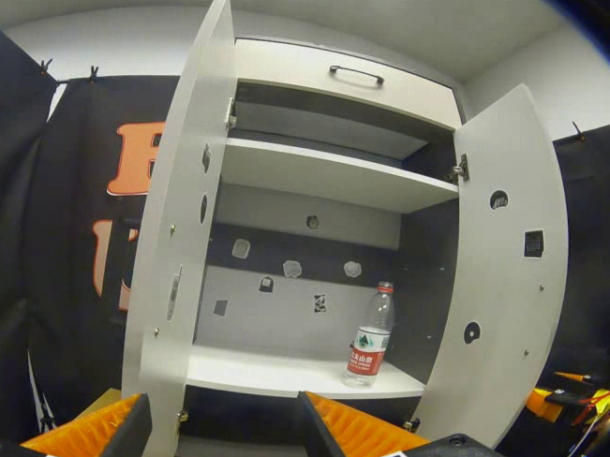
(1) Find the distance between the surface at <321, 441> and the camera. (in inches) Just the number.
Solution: 3.6
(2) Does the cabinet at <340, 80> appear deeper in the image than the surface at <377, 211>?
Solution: No.
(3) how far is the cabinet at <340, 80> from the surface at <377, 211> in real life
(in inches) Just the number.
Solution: 16.1
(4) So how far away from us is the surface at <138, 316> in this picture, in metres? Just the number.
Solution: 0.179
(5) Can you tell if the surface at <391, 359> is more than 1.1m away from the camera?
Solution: No.
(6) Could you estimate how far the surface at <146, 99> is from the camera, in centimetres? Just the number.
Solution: 90.6
